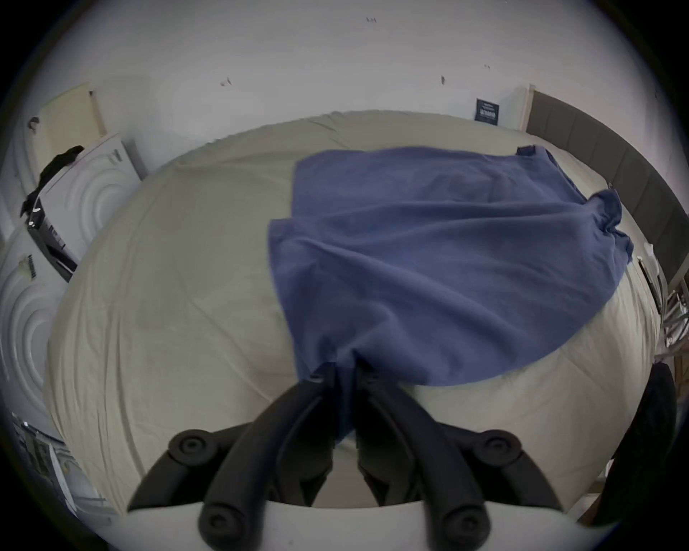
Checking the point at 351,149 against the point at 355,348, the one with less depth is the point at 355,348.
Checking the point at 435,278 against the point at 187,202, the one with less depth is the point at 435,278.
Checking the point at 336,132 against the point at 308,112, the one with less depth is the point at 336,132.
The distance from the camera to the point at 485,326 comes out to 11.2 cm.
